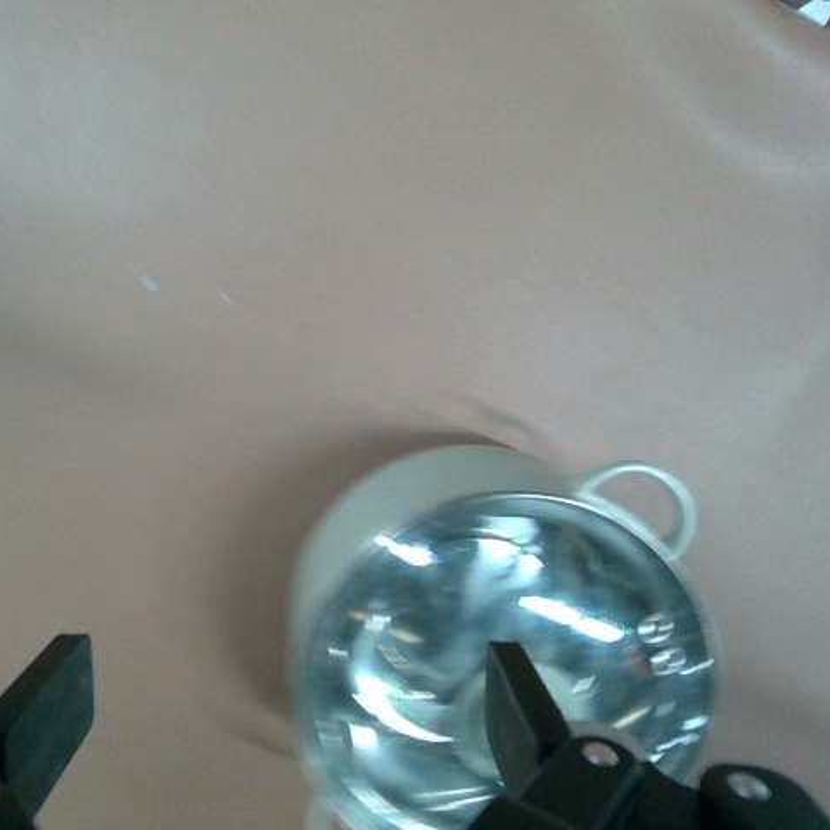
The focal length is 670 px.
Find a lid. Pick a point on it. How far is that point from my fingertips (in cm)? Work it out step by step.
Where the fingertips would meet: pixel (290, 675), depth ~ 16.4 cm
Lid: pixel (540, 571), depth ~ 42.4 cm
Forward = object depth - fingertip depth = 42.4 - 16.4 = 26.0 cm
Right of the fingertips ~ 14.2 cm
Down from the fingertips ~ 3.2 cm
Total distance = sqrt(forward**2 + right**2 + down**2) = sqrt(26.0**2 + 14.2**2 + 3.2**2) = 29.8 cm
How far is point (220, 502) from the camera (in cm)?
49.8
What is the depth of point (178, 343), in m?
0.479
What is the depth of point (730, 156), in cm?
46.4
